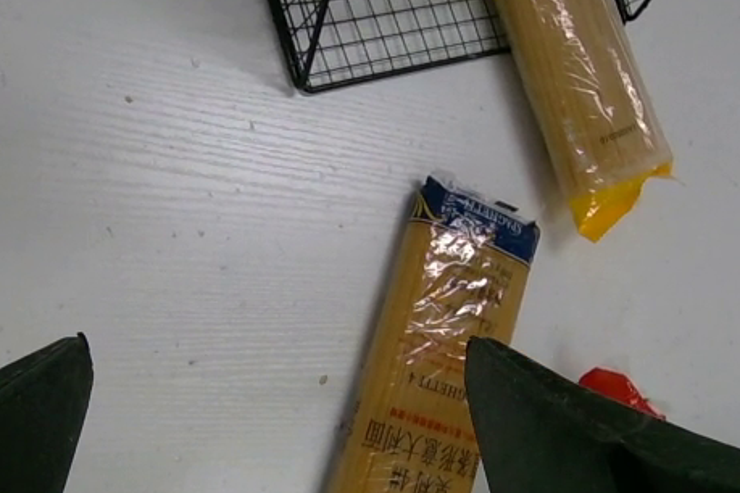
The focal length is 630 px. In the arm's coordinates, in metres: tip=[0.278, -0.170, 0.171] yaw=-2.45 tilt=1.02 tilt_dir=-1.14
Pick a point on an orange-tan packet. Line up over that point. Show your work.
Orange-tan packet: at (424, 419)
Going straight down, the gripper lands at: (158, 343)
Offset right in the image ≈ 0.134 m
Offset up in the image ≈ -0.042 m
Image right, in the arm's axes = (cos(yaw), sin(yaw)) = (cos(-2.45), sin(-2.45)) = (-0.770, -0.638)
Image up, in the arm's axes = (-sin(yaw), cos(yaw)) = (0.638, -0.770)
Move = offset right * image right + offset up * image up = 0.134 * (-0.770, -0.638) + (-0.042) * (0.638, -0.770) = (-0.130, -0.053) m
New position = tip + move = (0.278, -0.170) + (-0.130, -0.053) = (0.148, -0.223) m
Distance to move = sqrt((-0.130)^2 + (-0.053)^2) = 0.140 m
Lined up already (within 0.02 m)? 0.140 >= 0.02, so no
